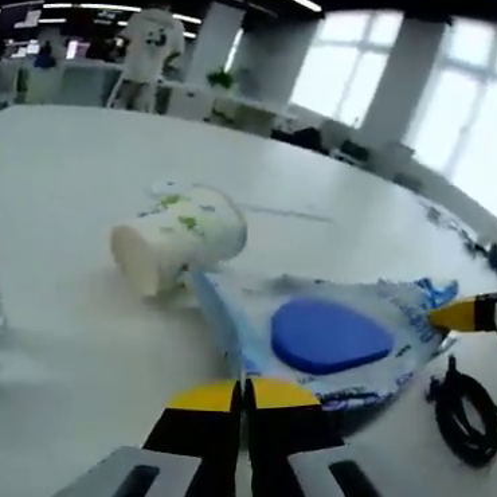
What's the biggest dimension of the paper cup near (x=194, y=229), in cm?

9.7

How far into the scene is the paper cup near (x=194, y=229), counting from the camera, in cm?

18.4

